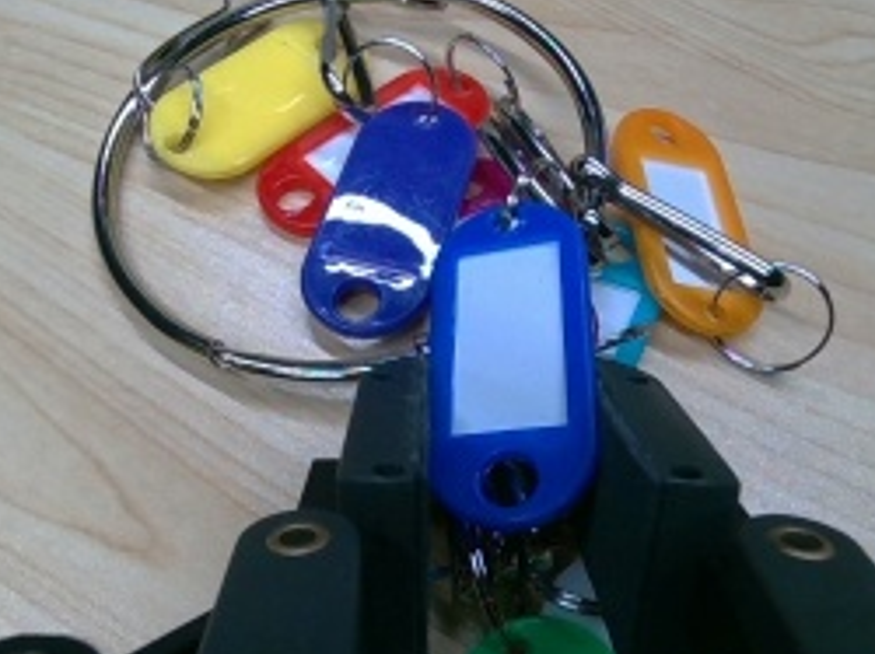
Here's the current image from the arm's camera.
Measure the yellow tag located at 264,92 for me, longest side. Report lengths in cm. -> 3.2 cm
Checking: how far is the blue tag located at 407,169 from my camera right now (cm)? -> 12.6 cm
